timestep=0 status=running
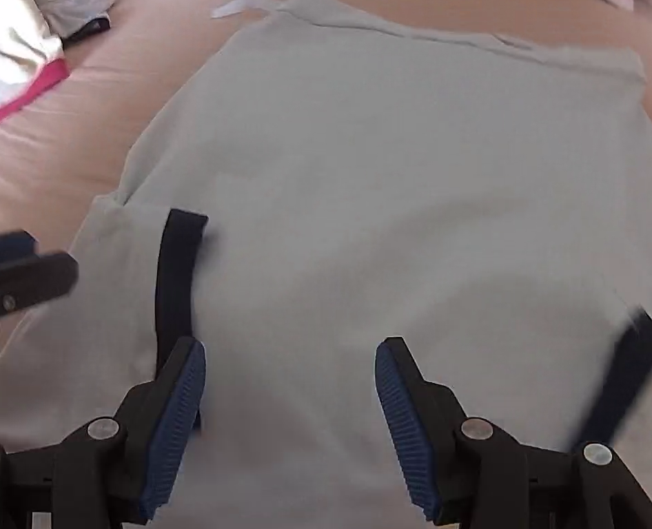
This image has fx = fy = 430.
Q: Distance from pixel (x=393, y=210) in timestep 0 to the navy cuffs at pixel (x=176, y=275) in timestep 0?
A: Around 10.8cm, point to point.
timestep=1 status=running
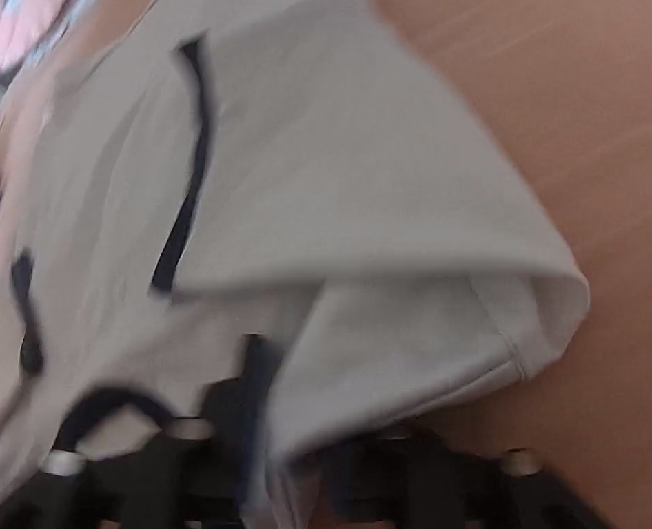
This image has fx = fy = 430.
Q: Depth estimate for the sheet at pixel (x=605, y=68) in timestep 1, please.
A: Depth: 9.9cm.
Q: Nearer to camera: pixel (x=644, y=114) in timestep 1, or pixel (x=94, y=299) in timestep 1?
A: Pixel (x=644, y=114) in timestep 1 is in front.
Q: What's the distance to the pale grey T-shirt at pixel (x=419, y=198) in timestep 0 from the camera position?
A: It's roughly 21.3cm from the lens.
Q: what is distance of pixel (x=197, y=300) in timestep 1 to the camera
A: 14.6cm from the camera.
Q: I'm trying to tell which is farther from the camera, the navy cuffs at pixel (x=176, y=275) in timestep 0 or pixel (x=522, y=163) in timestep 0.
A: That's pixel (x=522, y=163) in timestep 0.
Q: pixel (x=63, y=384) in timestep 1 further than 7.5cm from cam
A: yep
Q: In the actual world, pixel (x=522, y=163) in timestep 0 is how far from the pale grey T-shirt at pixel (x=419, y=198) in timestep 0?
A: That's roughly 7.4cm.
